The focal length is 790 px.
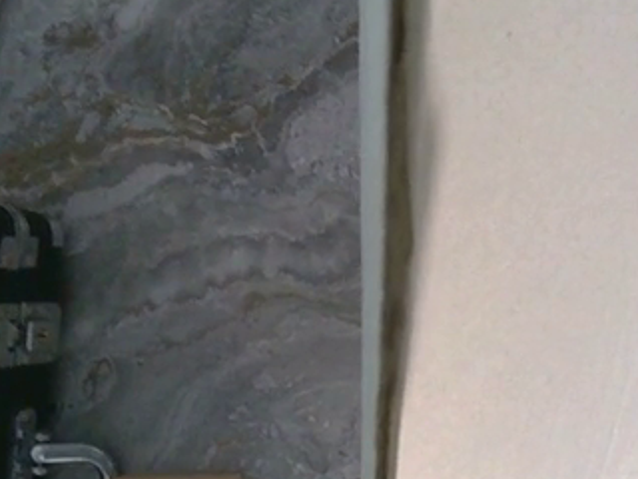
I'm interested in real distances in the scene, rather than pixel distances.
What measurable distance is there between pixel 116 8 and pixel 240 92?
0.07 metres

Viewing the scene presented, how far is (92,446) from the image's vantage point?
0.34 metres

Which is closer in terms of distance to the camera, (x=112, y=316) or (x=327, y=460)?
(x=327, y=460)

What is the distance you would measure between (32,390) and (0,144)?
12.3 centimetres

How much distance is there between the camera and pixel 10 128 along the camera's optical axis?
1.265ft

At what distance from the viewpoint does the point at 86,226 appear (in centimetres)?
36.6

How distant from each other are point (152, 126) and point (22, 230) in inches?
2.80

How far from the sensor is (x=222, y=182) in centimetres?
34.0

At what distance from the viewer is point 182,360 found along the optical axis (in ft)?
1.13

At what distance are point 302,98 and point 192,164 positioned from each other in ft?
0.19

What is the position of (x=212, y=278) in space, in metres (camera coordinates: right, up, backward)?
(-0.046, -0.017, -0.340)

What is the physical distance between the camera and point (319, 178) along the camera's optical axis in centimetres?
32.3

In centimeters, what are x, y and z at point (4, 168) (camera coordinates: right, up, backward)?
(-15.0, 3.3, -38.6)

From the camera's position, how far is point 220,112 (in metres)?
0.34

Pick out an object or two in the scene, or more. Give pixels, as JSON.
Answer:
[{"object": "paper box", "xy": [625, 188]}]

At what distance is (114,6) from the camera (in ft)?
1.20

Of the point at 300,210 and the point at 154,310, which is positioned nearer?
the point at 300,210
